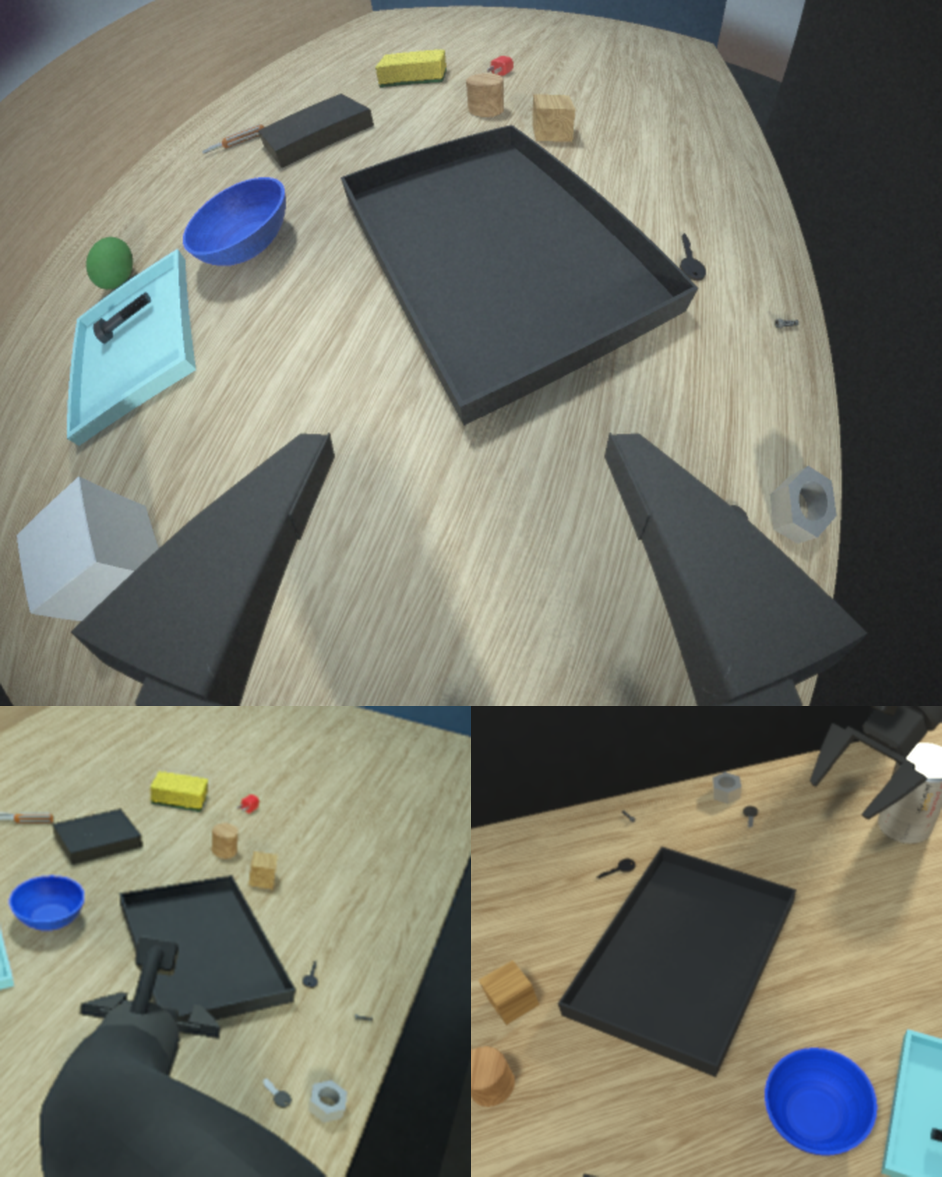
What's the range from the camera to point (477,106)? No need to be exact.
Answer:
427 mm.
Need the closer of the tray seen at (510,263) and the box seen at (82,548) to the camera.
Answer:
The box.
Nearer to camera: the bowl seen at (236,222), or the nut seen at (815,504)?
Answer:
The nut.
